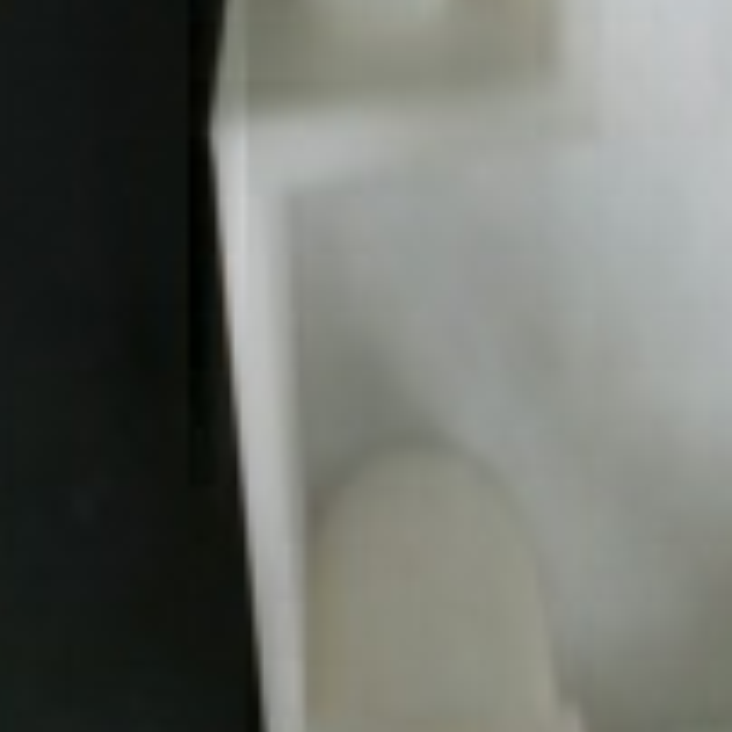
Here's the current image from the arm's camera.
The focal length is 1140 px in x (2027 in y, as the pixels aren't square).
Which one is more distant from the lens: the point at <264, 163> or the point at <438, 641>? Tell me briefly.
The point at <438, 641> is more distant.
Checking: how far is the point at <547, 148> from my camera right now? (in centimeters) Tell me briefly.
I'd estimate 13.7 centimetres.
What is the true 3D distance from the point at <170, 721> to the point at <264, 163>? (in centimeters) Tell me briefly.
Somewhere around 7.0 centimetres.
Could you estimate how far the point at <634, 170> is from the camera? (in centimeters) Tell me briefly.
Maybe 13.8 centimetres.
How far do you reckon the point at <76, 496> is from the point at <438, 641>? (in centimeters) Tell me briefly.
Estimated: 5.1 centimetres.
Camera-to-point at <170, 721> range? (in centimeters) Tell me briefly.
Depth: 16.3 centimetres.
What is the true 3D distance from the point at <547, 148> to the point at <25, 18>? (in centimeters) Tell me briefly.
Just about 6.2 centimetres.
